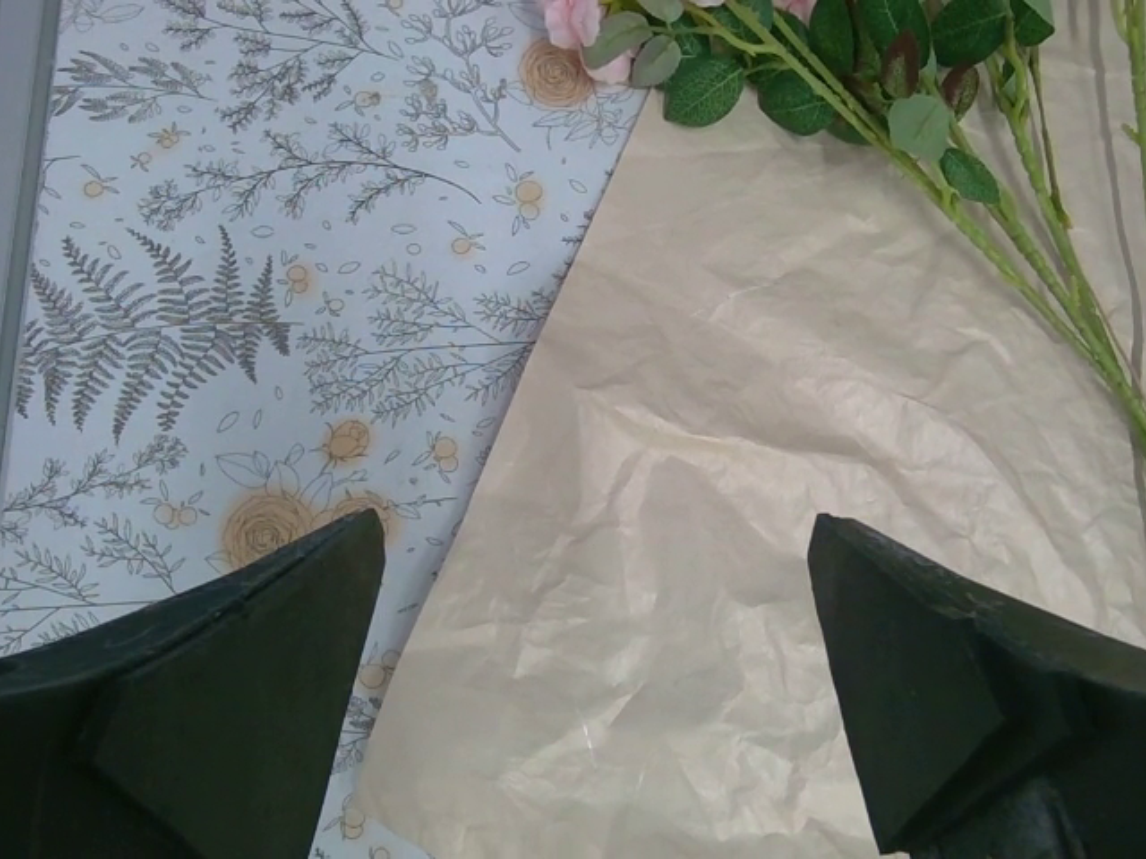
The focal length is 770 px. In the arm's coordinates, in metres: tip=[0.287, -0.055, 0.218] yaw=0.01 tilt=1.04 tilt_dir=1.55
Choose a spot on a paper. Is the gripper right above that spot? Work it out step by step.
Paper: at (794, 365)
Where the gripper would land: (572, 553)
Gap right in the image ≈ 0.104 m
Gap up in the image ≈ 0.088 m
Image right, in the arm's axes = (cos(yaw), sin(yaw)) = (cos(0.01), sin(0.01)) = (1.000, 0.010)
Image up, in the arm's axes = (-sin(yaw), cos(yaw)) = (-0.010, 1.000)
Move = gap right · image right + gap up · image up = 0.104 · (1.000, 0.010) + 0.088 · (-0.010, 1.000) = (0.103, 0.089) m
Goal = tip + move = (0.287, -0.055) + (0.103, 0.089) = (0.390, 0.034) m
Length of the move = √(0.103² + 0.089²) = 0.136 m
Lined up (within 0.02 m)? 0.136 ≥ 0.02, so no
